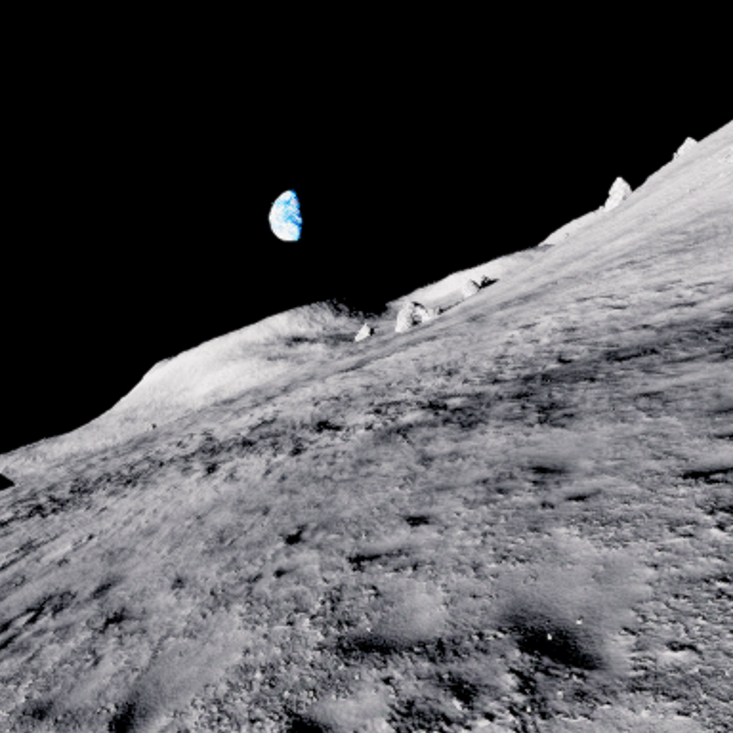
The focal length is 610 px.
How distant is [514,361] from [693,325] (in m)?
6.23

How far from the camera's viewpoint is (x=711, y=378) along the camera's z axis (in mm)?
10391

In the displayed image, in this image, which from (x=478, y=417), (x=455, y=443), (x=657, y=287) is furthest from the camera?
(x=657, y=287)

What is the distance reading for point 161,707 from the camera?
252 inches

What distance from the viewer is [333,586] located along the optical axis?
7.73m

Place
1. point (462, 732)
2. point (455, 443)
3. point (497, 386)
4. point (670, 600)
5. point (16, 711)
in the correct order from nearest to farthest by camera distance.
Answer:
1. point (462, 732)
2. point (670, 600)
3. point (16, 711)
4. point (455, 443)
5. point (497, 386)

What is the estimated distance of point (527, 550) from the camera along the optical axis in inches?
265

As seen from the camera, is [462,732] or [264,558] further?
[264,558]

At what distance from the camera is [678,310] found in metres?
18.2

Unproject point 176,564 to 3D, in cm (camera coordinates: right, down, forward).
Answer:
(-342, 344, 1147)

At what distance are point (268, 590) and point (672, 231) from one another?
127 feet

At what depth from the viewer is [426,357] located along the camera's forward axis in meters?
32.4

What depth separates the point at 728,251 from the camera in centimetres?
2450

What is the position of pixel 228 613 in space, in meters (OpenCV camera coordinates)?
(-1.75, 3.02, 8.15)

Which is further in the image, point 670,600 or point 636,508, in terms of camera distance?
point 636,508

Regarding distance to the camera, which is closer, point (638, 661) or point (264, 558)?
point (638, 661)

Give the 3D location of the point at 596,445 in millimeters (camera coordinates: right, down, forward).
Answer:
(3292, 1068, 9223)

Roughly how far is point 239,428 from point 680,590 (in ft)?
105

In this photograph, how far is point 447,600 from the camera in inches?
250

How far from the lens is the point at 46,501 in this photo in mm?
36649

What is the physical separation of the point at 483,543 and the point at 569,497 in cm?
124

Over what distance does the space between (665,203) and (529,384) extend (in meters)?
46.5

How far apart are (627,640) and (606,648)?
6.2 inches
